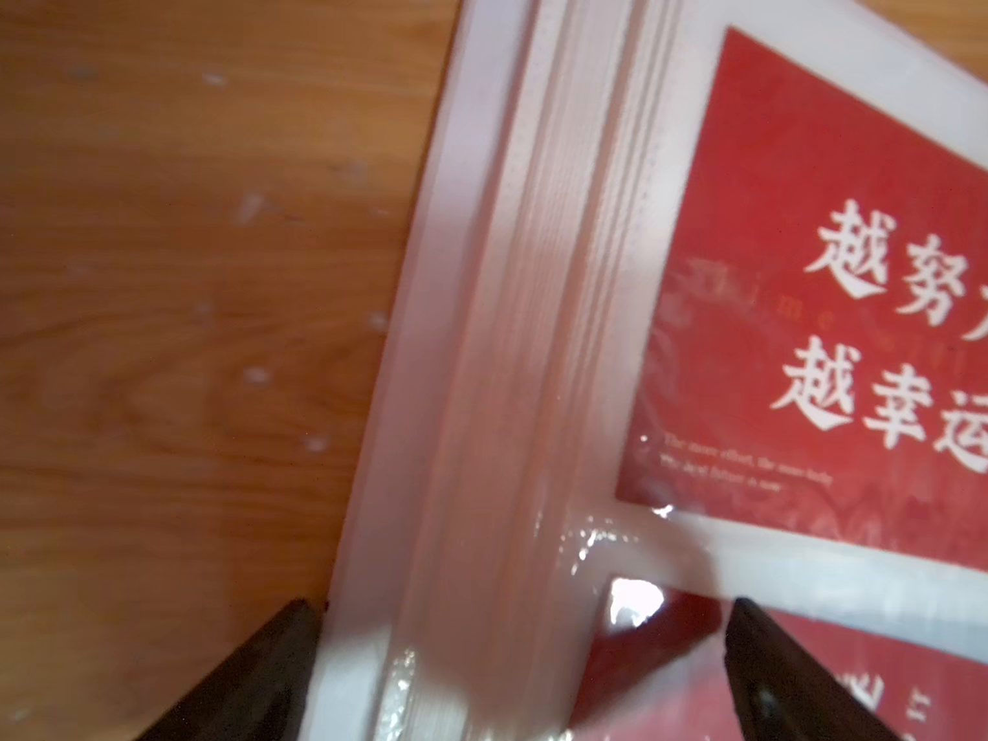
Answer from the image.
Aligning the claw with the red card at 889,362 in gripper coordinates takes 91 millimetres right and 44 millimetres up.
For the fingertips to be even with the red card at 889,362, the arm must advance 34 millimetres.
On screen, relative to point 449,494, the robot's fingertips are lower.
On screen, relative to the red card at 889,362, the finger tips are lower.
